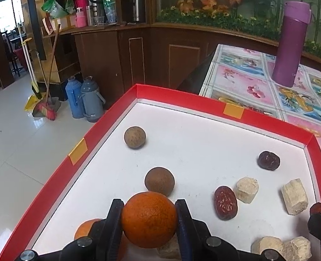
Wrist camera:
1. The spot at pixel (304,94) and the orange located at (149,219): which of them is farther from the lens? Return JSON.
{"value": "spot at pixel (304,94)"}
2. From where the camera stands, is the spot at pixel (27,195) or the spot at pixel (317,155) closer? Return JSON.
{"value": "spot at pixel (317,155)"}
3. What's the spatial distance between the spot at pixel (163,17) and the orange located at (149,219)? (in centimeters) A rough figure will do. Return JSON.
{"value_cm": 149}
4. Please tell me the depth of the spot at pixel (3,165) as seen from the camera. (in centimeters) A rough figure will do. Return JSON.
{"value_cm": 119}
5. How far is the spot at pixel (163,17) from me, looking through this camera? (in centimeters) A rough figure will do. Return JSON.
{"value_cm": 129}
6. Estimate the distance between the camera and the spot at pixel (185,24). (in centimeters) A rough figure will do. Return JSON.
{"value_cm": 124}
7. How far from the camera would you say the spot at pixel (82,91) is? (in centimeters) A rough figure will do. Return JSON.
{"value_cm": 146}
